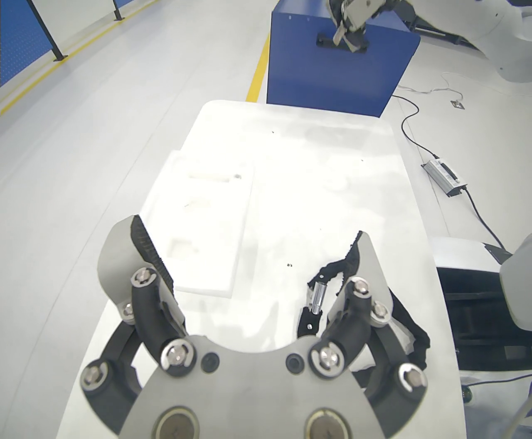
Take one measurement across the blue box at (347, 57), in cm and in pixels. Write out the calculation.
Actual span ≈ 40.3 cm
Endpoints: (269, 48), (407, 65)
Span in pixels = sqrt((407 - 269)^2 + (65 - 48)^2) = 139 px
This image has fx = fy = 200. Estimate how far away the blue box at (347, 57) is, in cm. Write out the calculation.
Distance = focal length * actual span / span in pixels = 200 * 40.3 / 139 = 58.0 cm
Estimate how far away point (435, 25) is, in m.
2.56
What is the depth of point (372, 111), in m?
0.65
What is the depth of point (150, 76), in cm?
191.7
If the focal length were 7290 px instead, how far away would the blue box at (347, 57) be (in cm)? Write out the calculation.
Distance = focal length * actual span / span in pixels = 7290 * 40.3 / 139 = 2113.6 cm
